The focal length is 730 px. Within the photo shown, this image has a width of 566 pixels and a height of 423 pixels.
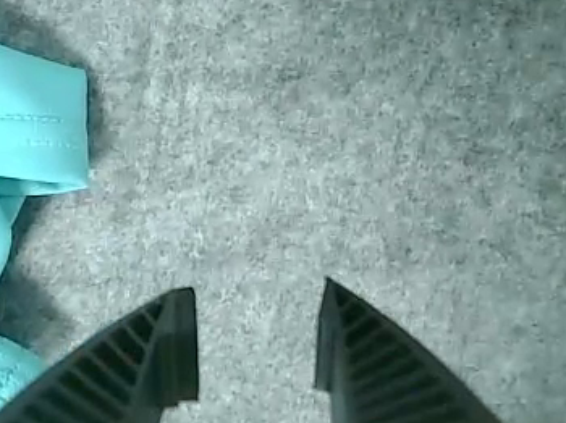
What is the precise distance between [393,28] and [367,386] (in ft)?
0.43

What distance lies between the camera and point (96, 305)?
0.23 m

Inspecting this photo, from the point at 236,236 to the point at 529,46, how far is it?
102 millimetres

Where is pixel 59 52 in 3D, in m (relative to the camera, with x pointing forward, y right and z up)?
(0.206, -0.065, 0.046)

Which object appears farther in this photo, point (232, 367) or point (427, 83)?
point (232, 367)

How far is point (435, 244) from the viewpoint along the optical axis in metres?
0.23

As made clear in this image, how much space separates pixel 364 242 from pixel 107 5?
4.10 inches

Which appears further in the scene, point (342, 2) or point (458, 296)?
point (458, 296)

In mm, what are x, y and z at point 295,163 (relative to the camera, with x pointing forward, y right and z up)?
(219, 4, 14)

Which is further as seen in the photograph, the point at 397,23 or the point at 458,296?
the point at 458,296

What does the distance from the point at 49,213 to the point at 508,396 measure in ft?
0.52

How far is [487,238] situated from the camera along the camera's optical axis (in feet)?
0.75

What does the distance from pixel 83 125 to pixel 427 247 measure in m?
0.11

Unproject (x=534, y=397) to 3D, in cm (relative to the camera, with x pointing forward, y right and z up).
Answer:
(24.6, 8.1, -6.1)

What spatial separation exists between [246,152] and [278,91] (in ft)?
0.07

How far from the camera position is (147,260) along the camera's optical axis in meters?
0.23

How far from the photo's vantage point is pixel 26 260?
0.22m

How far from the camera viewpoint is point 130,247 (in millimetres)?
224

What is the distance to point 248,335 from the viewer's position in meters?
0.23

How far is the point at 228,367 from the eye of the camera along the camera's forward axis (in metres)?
0.24

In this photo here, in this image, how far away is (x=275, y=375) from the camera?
238 mm
